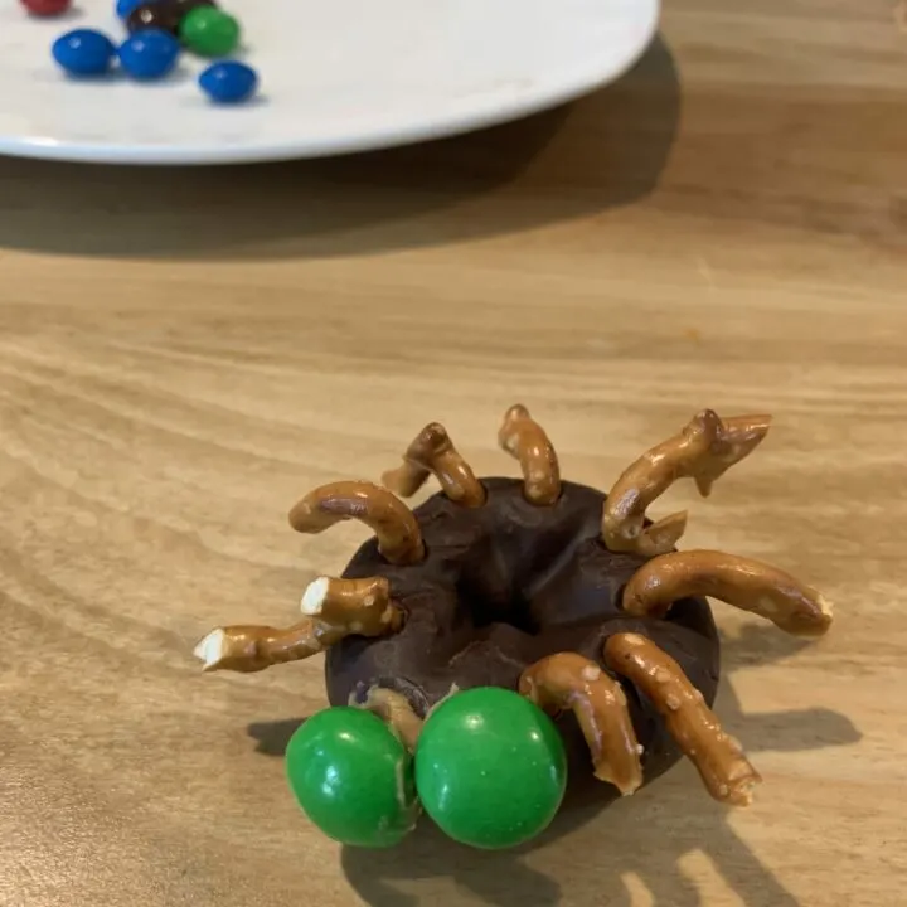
What's the grasp width for the blue candy seen at <83, 52> in millimeters? Leave out the unit.
13

Width across the green candy seen at <490, 767>, please. Give it in millimeters. Leave out the unit.
18

How long is the broken pretzel piece seen at <310, 633> physically in millimeters? Leave out the unit.
26

Depth reading at the blue candy seen at <83, 52> in millimeters? Leave out the unit.
374

